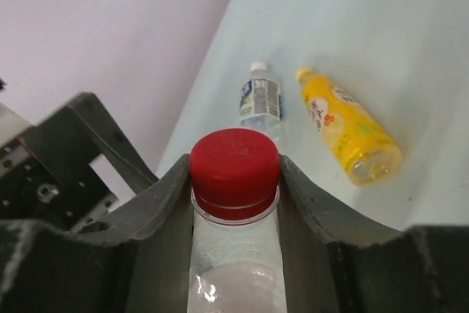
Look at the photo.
In the real world, how wide is the yellow bottle at x=364, y=150? No need to be exact.

Approximately 6 centimeters.

So which is further, the red cap at x=234, y=161 or the yellow bottle at x=364, y=150?

The yellow bottle.

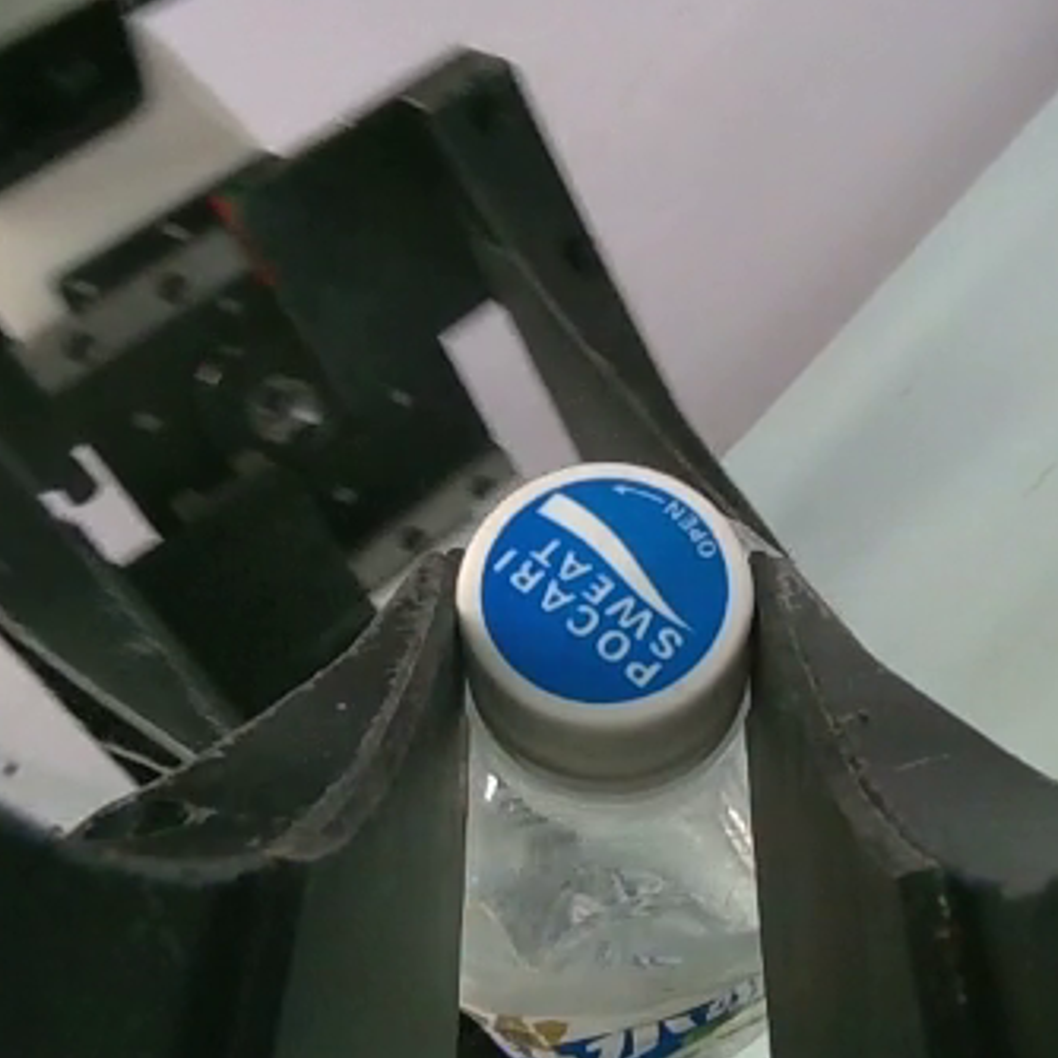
In the real world, how wide is the blue cap at x=606, y=578? No need to be exact.

Approximately 3 centimeters.

